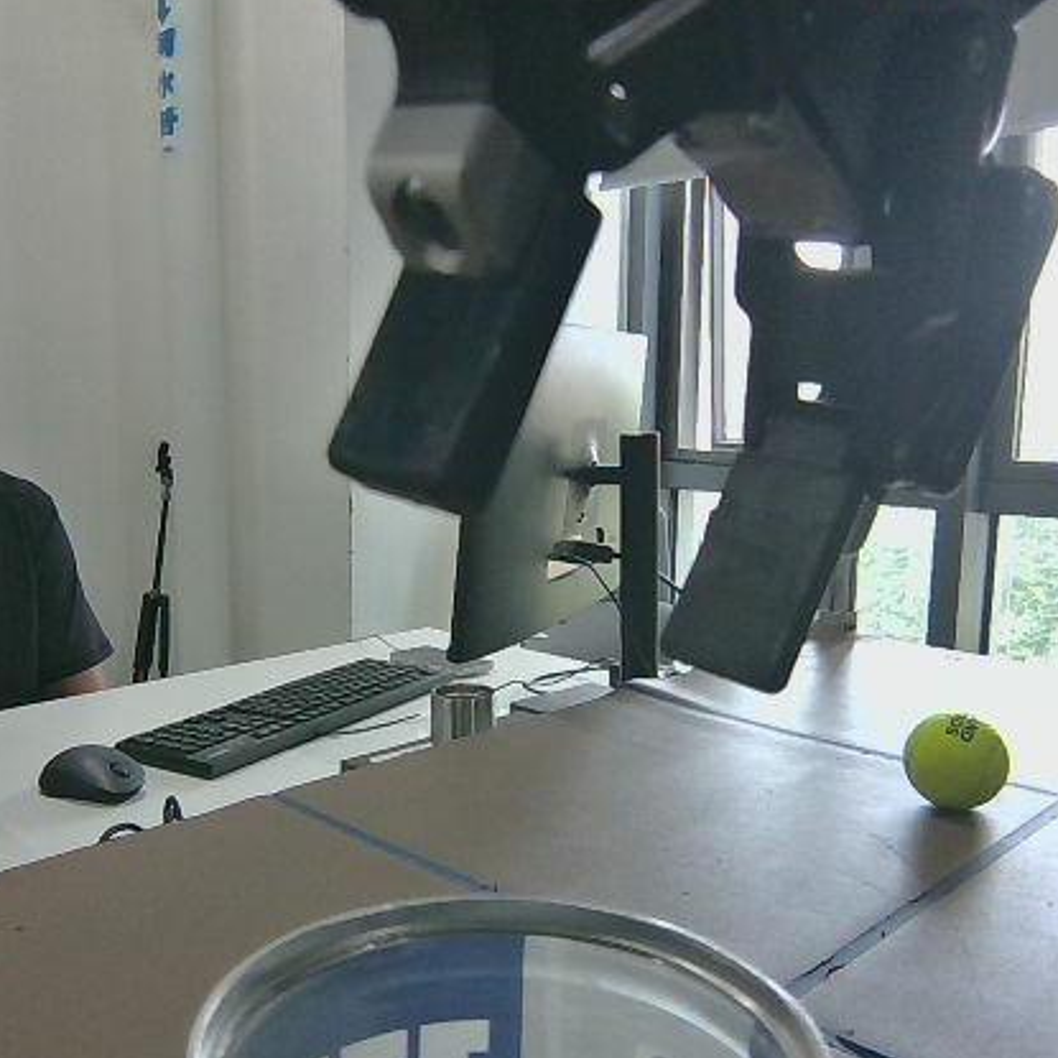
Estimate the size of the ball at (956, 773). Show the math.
Actual size: about 6.3 cm
Endpoints: (956, 715), (956, 809)
Size in the image = 809 - 715 = 94 px
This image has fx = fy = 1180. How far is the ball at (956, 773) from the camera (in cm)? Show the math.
Distance = focal length * actual size / size in the image = 1180 * 6.3 / 94 = 79.1 cm
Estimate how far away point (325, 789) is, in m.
0.848
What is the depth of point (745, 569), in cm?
23.3
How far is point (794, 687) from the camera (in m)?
1.131
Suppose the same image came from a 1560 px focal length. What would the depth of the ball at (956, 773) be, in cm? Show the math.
Distance = focal length * actual size / size in the image = 1560 * 6.3 / 94 = 104.6 cm
